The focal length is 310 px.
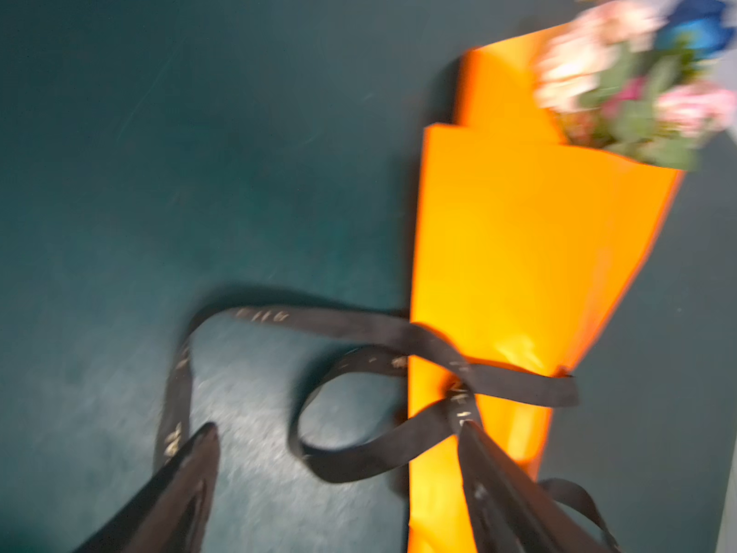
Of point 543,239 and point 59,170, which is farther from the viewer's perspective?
point 543,239

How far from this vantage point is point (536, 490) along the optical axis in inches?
2.88

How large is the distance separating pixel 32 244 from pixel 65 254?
17 millimetres

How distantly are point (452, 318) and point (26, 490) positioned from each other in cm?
30.8

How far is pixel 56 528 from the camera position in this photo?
0.175 metres

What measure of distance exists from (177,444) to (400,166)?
0.264 meters

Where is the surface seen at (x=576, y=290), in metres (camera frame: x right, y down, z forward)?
(0.194, 0.011, 0.315)

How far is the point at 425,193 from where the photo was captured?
0.838ft

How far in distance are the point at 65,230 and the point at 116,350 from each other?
0.077 m

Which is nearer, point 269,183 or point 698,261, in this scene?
point 269,183

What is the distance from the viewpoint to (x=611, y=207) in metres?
0.324

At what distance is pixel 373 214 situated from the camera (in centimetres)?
26.6

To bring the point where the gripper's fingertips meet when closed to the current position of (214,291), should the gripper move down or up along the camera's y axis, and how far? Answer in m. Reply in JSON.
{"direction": "up", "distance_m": 0.038}

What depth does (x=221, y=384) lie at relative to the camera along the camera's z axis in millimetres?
214

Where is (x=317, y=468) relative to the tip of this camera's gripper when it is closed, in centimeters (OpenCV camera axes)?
(-3.0, 9.1, 14.7)

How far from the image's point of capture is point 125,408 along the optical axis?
18.9 cm

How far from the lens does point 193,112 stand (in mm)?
202

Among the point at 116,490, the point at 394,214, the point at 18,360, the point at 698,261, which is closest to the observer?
the point at 18,360

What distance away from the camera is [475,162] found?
26.5 cm

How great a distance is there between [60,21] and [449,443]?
390 mm

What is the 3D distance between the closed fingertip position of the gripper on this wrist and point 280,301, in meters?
0.152

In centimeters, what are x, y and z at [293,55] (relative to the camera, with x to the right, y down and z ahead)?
(-5.9, -16.1, 23.2)

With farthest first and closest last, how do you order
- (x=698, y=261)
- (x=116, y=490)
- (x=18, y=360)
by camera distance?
(x=698, y=261), (x=116, y=490), (x=18, y=360)

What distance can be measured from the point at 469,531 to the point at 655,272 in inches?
15.54

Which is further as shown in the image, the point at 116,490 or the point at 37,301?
the point at 116,490

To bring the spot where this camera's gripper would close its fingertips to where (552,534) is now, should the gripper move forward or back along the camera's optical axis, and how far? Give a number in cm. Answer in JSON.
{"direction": "back", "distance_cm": 3.2}

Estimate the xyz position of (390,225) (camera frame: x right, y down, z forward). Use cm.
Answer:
(1.8, -4.2, 27.4)
